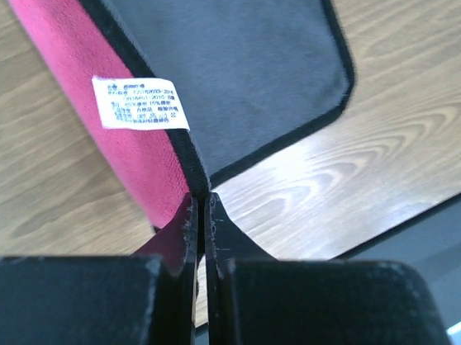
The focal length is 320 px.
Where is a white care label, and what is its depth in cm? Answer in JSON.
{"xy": [135, 104], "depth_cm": 14.0}
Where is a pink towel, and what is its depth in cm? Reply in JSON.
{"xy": [75, 52], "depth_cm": 19.2}
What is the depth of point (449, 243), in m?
0.283
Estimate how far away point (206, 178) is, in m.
0.145
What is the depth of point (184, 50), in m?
0.215
